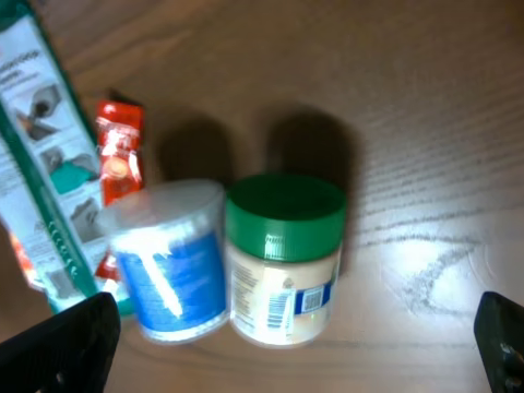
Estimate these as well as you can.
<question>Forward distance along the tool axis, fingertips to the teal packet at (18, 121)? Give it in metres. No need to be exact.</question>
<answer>0.22 metres along the approach axis.</answer>
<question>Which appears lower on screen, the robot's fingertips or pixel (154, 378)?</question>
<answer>Pixel (154, 378) is lower in the picture.</answer>
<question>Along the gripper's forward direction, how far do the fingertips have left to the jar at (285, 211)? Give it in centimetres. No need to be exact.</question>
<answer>9 centimetres in the pointing direction.</answer>
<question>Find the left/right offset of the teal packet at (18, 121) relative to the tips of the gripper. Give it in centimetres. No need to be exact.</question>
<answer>I'd say 23 centimetres to the left.</answer>
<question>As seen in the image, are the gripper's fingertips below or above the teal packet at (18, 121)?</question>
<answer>The gripper's fingertips appear below the teal packet at (18, 121) in the image.</answer>
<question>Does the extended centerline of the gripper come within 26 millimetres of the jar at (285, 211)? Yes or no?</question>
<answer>Yes</answer>
